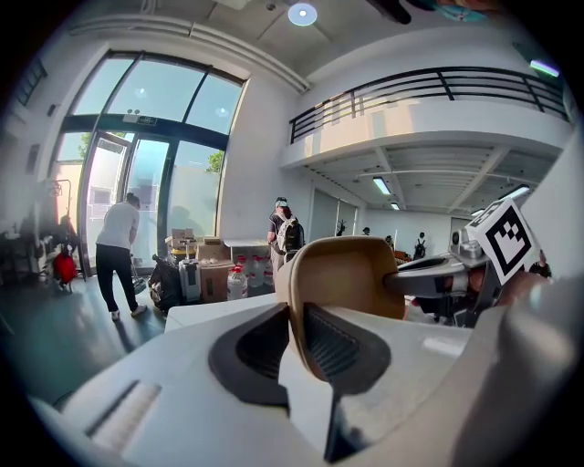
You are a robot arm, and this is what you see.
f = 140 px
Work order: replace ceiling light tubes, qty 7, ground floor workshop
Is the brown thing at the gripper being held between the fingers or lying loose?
It's held between the two black gripper fingers.
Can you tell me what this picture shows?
A fisheye view of a gripper holding a brown object in a large room with tall windows, an upper railing and a few people in the background.
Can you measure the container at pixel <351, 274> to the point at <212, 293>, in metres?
1.94 m
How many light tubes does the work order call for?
7 tubes
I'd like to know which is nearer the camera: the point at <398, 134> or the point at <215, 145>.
the point at <398, 134>
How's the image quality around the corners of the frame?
Dark vignetting with strong fisheye distortion.
